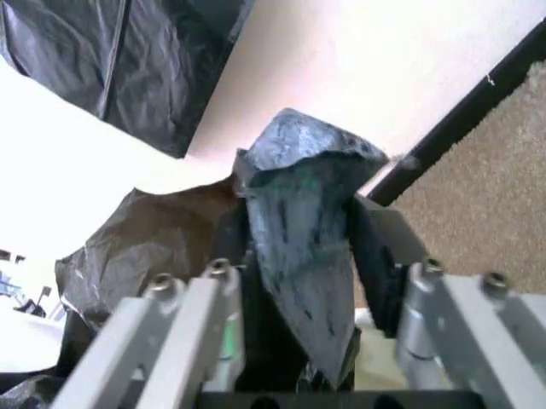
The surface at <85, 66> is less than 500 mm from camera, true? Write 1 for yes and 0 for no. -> 1
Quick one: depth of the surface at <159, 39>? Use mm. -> 323 mm from the camera.
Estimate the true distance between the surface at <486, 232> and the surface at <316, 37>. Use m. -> Approximately 0.342 m.
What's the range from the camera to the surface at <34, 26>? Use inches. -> 13.1 in.
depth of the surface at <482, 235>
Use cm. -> Approximately 42.7 cm.
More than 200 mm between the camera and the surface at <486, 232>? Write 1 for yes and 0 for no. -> 1
